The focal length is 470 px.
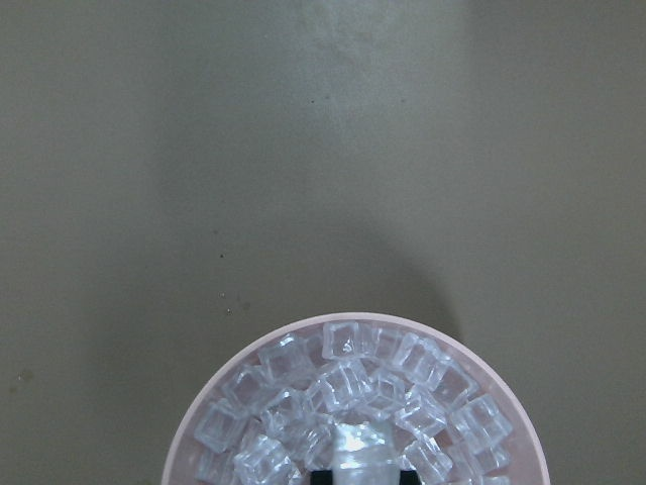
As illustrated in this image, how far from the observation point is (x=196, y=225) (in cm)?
33.3

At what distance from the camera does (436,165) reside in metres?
0.336

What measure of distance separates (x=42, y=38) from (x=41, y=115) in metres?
0.057

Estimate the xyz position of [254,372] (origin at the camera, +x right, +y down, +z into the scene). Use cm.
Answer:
(-3.8, 7.1, 25.4)

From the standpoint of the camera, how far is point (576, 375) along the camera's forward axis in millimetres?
331

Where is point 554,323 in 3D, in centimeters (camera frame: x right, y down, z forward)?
(16.4, 5.9, 33.3)

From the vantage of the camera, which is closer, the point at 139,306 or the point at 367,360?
the point at 367,360

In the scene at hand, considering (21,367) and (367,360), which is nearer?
(367,360)

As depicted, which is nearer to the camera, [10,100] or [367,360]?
[367,360]

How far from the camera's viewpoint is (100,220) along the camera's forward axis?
0.332m

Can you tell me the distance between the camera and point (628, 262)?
33.5 cm

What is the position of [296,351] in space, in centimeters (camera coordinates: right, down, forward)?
(-1.5, 6.1, 25.7)

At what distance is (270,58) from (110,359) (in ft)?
0.798

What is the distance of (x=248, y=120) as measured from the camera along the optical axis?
336 millimetres

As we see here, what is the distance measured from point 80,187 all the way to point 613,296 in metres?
0.389

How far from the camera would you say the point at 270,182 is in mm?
335

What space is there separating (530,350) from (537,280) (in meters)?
0.050

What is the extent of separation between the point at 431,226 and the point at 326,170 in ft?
0.281

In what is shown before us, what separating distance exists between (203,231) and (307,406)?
142mm

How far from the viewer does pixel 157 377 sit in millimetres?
329

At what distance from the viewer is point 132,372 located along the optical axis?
1.079ft
